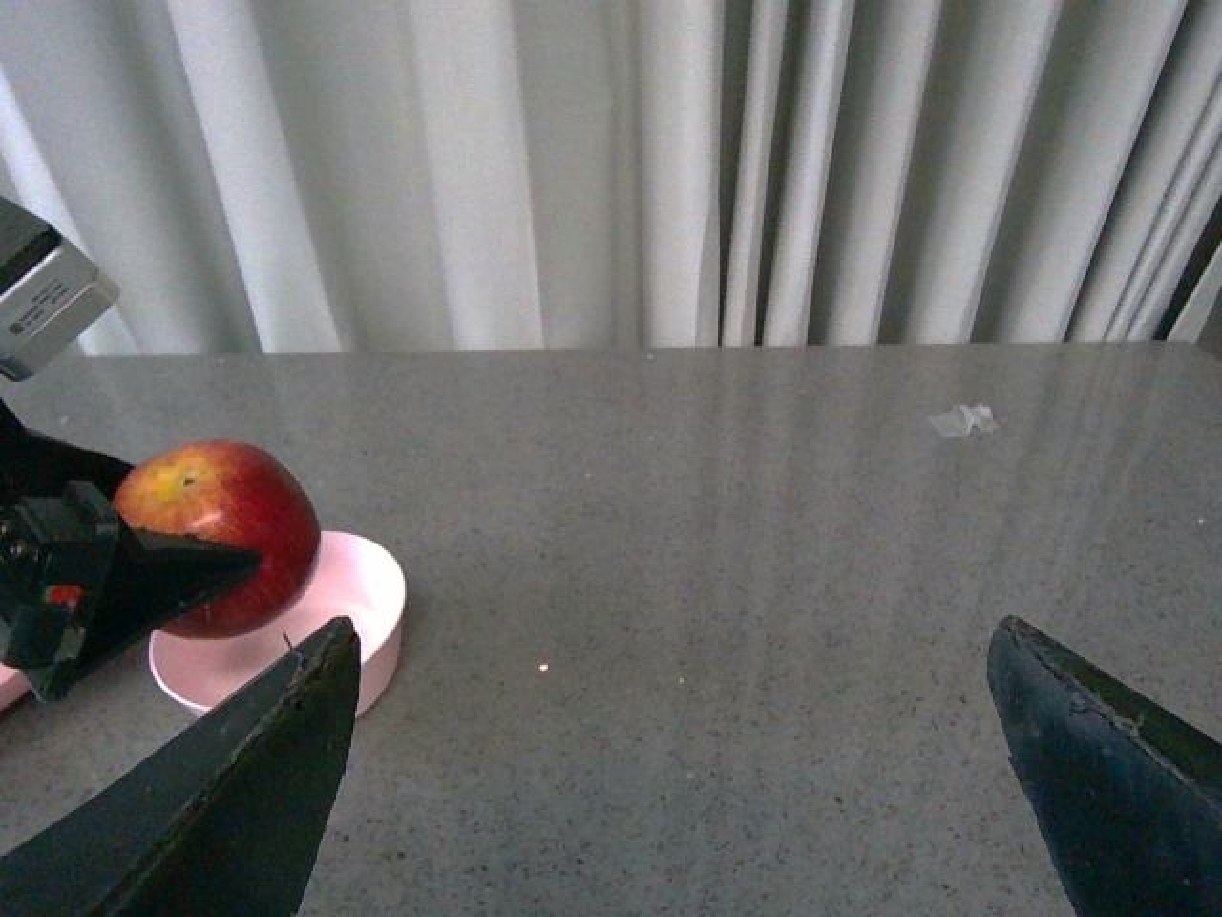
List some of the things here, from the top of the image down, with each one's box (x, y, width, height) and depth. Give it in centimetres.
white curtain: [0, 0, 1222, 353], 62.4 cm
clear plastic piece: [928, 405, 71, 32], 61.1 cm
pink plate: [149, 531, 256, 185], 41.8 cm

